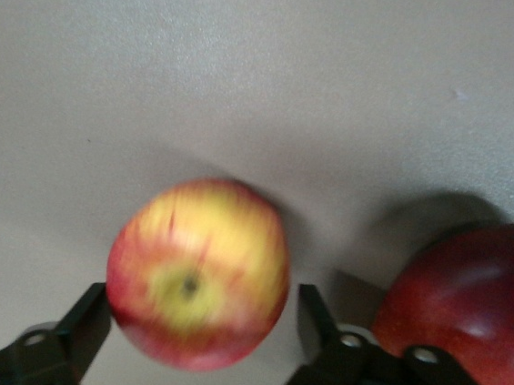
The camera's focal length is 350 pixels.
the apple at column 197, row 287 up/down from approach axis (gripper frame) ... Up: 25mm
